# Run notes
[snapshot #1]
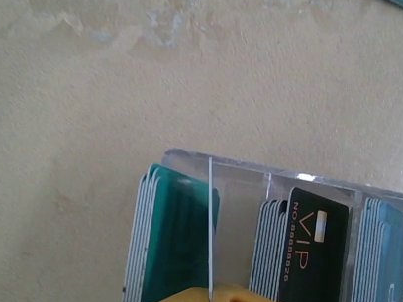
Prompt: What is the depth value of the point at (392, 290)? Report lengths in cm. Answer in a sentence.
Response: The estimated depth of the point at (392, 290) from the camera is 13.7 centimeters.

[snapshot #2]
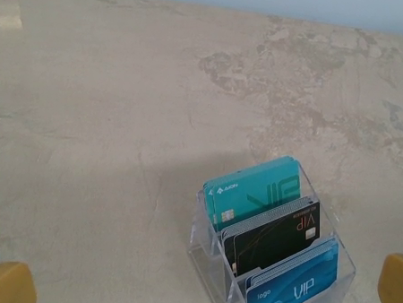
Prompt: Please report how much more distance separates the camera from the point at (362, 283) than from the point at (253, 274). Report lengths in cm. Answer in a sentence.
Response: The depth of the point at (362, 283) minus the depth of the point at (253, 274) comes out to 7.6 centimeters.

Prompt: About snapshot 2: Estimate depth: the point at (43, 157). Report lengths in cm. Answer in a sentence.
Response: The distance between the lens and the point at (43, 157) is 31.9 centimeters.

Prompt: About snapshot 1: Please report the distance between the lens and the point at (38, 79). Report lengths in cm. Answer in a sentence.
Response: From the lens, the point at (38, 79) is about 18.9 centimeters away.

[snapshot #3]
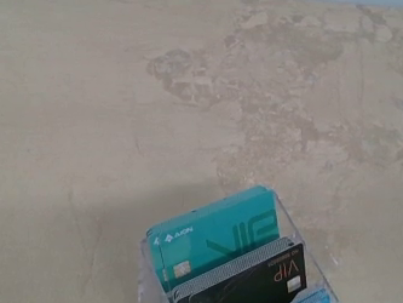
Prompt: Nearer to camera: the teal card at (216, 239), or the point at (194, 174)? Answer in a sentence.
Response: Between the point at (194, 174) and the teal card at (216, 239), the nearer to the camera turns out to be the teal card at (216, 239).

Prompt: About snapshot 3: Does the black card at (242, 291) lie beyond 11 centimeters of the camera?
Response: yep

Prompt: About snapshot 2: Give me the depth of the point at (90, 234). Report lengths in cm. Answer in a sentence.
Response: The image puts the point at (90, 234) at a depth of 28.8 centimeters.

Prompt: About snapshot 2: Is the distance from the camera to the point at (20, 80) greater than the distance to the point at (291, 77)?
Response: nope

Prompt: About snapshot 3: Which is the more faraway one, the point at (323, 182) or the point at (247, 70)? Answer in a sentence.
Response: Depth comparison of the point at (323, 182) and the point at (247, 70): the farther is the point at (247, 70).

